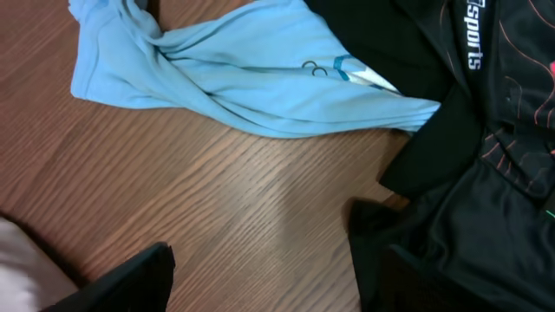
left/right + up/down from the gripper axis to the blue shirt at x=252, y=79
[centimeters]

Go 2.3 centimeters left and 2.4 centimeters up.

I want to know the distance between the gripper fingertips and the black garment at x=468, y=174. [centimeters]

The fingertips are 22.4 centimeters from the black garment.

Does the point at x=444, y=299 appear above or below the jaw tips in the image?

In the image, the point at x=444, y=299 is below the jaw tips.

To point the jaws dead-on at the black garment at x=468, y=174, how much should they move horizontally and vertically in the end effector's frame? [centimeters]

The gripper should go 16.7 centimeters right and 4.5 centimeters down.

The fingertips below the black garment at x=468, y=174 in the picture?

Yes.

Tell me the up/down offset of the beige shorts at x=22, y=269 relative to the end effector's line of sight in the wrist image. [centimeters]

Moving 16.9 centimeters down aligns it.

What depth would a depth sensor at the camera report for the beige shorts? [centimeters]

The depth is 30.5 centimeters.

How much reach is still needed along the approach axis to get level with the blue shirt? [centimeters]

The blue shirt is 20.8 centimeters ahead.

